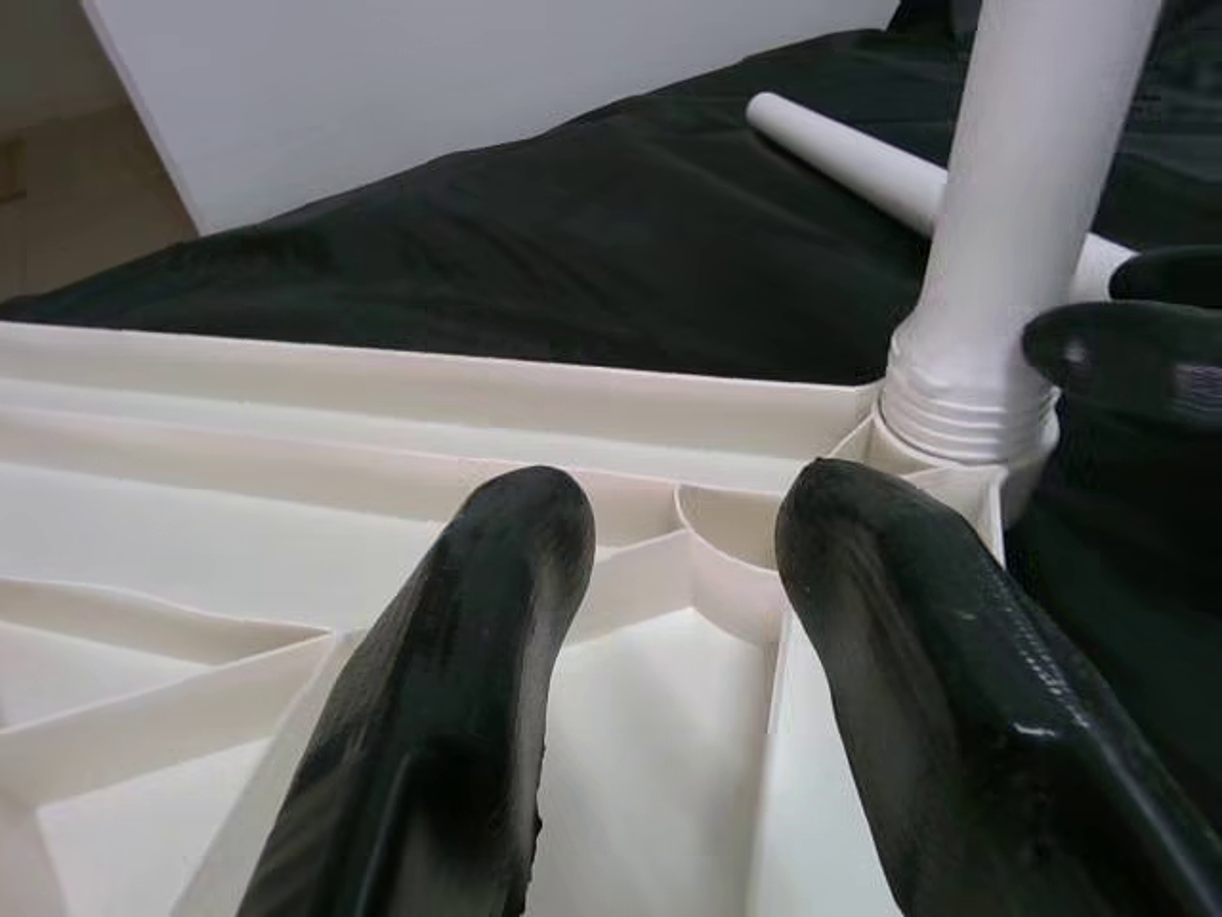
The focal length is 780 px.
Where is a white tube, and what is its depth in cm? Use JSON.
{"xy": [944, 383], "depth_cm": 21.4}
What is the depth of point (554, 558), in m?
0.084
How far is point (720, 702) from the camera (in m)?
0.197
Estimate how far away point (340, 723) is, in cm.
6.1
